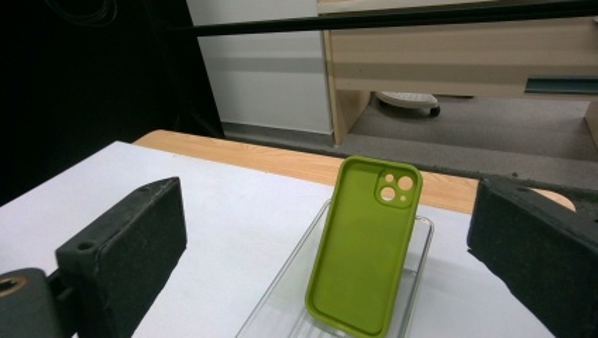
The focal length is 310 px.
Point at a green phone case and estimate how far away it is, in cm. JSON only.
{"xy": [365, 235], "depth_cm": 27.7}
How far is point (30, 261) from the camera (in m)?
0.400
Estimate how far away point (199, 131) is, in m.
1.752
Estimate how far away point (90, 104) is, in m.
1.287
